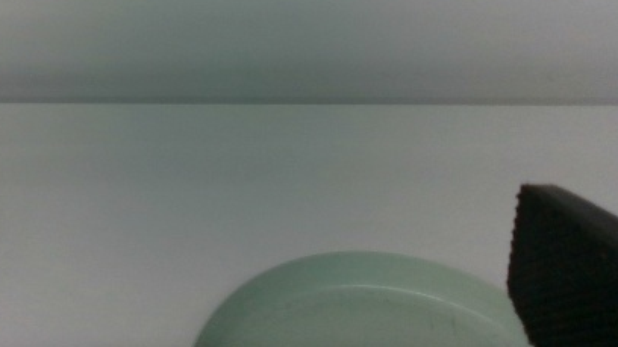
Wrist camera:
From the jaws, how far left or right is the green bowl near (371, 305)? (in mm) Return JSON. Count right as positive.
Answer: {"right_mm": 82}
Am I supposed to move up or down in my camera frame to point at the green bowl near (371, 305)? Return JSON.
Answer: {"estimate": "down"}
